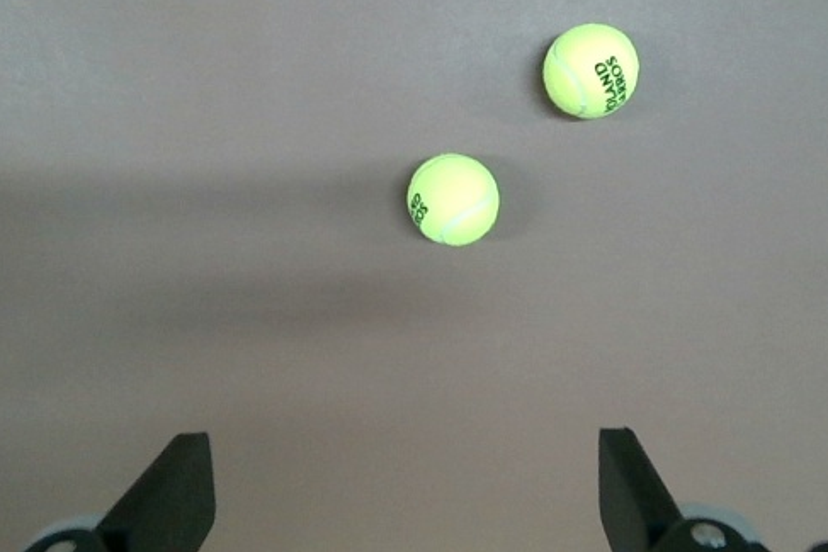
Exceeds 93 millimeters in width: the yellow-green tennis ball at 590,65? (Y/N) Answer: N
